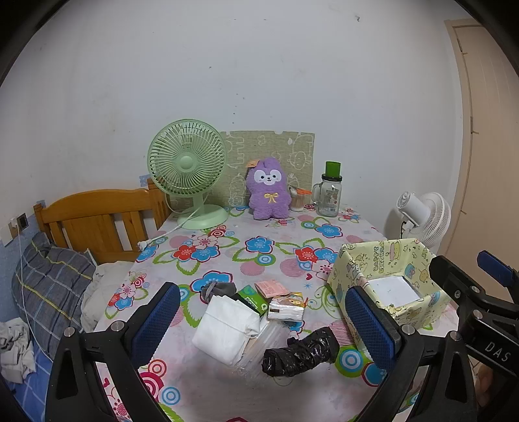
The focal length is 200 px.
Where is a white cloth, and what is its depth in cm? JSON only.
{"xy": [227, 324], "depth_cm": 24.0}
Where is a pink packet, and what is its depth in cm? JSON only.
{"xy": [271, 287], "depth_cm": 33.0}
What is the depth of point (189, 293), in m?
0.353
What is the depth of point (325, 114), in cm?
65.5
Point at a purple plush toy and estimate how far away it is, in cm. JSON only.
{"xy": [265, 182], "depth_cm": 64.5}
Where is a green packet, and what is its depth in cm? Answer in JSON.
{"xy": [251, 296], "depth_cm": 30.9}
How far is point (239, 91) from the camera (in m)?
0.592
